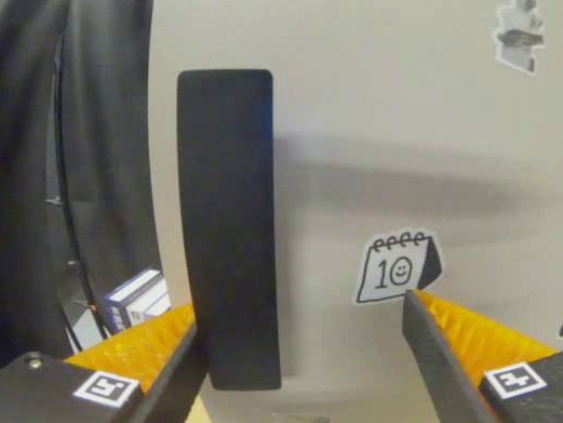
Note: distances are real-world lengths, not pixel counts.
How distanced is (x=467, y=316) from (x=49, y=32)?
96.6 cm

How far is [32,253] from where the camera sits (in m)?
0.71

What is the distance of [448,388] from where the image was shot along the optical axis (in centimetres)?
8.7

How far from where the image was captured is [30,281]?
2.306ft

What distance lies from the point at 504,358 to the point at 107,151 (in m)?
0.80

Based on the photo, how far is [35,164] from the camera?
685mm

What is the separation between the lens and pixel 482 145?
0.14m

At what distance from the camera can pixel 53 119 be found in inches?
27.63

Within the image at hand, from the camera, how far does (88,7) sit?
629mm

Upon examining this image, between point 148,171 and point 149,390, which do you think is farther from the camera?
point 148,171

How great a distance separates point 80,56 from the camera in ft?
2.18

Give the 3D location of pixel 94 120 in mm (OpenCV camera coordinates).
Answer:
(-430, -218, 701)

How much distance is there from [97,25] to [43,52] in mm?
157

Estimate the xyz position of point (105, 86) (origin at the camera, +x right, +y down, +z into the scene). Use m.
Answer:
(-0.403, -0.303, 0.677)

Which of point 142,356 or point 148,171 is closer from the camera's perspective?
point 142,356

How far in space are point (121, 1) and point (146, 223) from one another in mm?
588

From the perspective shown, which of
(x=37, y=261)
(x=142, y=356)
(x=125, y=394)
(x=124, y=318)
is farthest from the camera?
(x=37, y=261)
